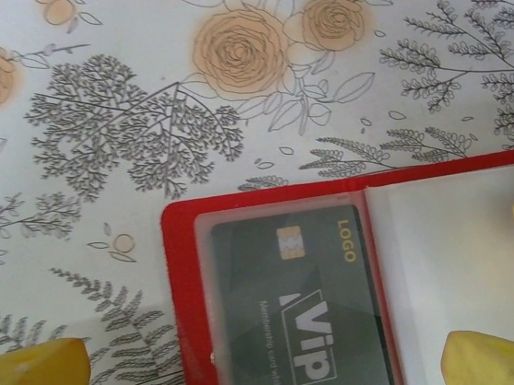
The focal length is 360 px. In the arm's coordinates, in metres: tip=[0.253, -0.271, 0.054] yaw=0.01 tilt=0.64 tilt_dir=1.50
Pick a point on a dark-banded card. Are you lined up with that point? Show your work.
Dark-banded card: at (311, 370)
Where the gripper would land if it went straight down: (258, 335)
Offset right in the image ≈ 0.018 m
Offset up in the image ≈ -0.012 m
Image right, in the arm's axes = (cos(yaw), sin(yaw)) = (cos(0.01), sin(0.01)) = (1.000, 0.010)
Image up, in the arm's axes = (-sin(yaw), cos(yaw)) = (-0.010, 1.000)
Move = offset right × image right + offset up × image up = 0.018 × (1.000, 0.010) + (-0.012) × (-0.010, 1.000) = (0.018, -0.012) m
New position = tip + move = (0.253, -0.271) + (0.018, -0.012) = (0.271, -0.283) m
Distance to move = √(0.018² + (-0.012)²) = 0.022 m
Lined up (within 0.02 m)? 0.022 ≥ 0.02, so no
